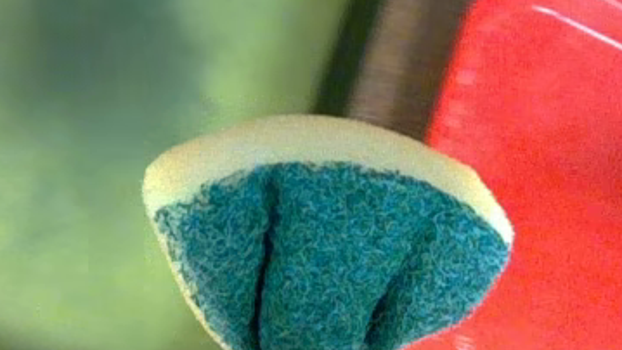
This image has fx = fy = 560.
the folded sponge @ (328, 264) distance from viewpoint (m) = 0.08
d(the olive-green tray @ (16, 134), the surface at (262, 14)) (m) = 0.11
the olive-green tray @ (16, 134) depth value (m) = 0.21
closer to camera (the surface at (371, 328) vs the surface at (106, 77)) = surface at (371, 328)
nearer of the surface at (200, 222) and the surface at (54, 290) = surface at (200, 222)
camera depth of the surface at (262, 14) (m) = 0.24
